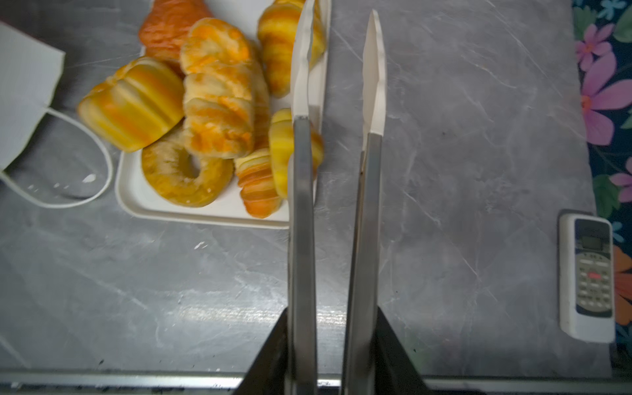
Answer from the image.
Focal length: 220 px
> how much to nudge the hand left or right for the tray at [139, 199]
left 21.7cm
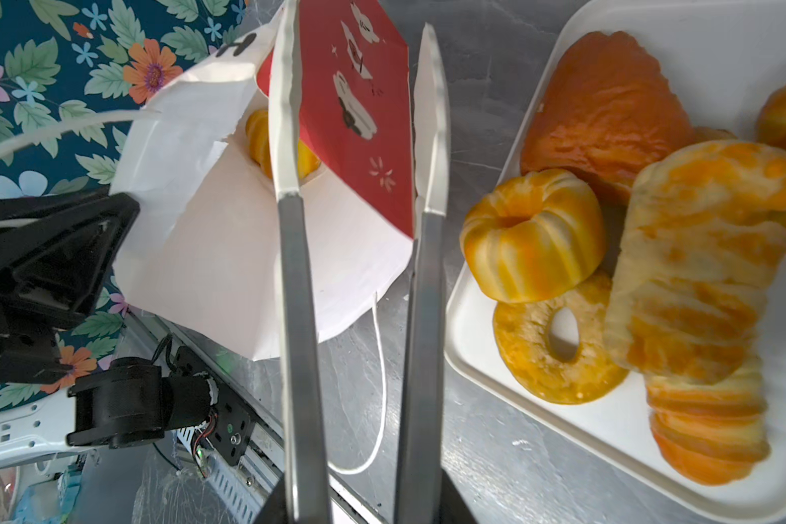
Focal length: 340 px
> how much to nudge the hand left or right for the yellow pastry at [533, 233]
right 10.4cm
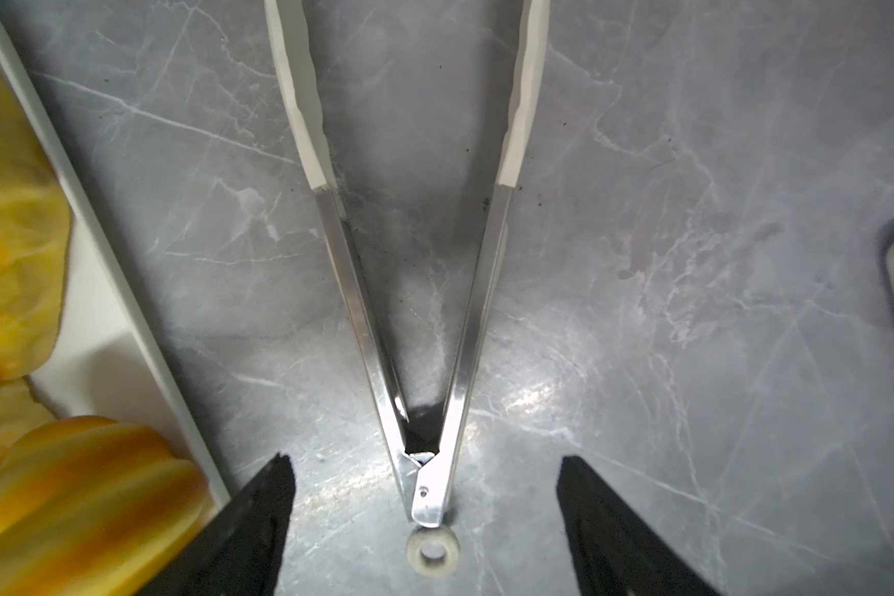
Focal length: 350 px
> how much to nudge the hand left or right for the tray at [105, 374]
left 14.7cm
